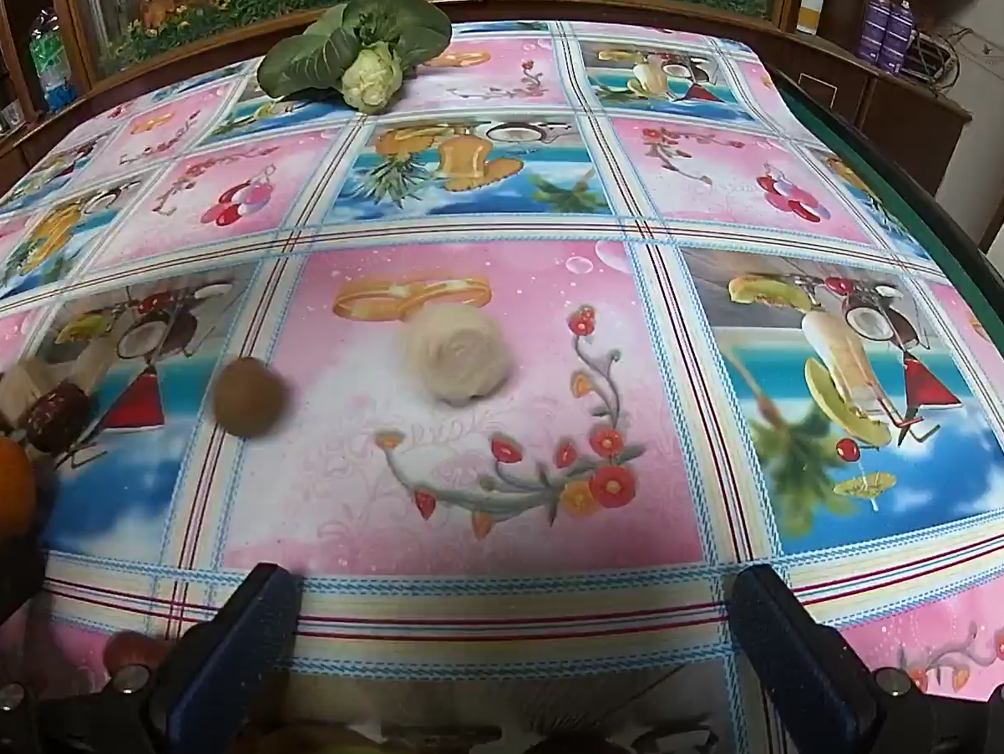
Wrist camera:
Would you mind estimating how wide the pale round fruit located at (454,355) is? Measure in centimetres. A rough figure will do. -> about 3 cm
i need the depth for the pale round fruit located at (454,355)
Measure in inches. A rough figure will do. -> about 6 in
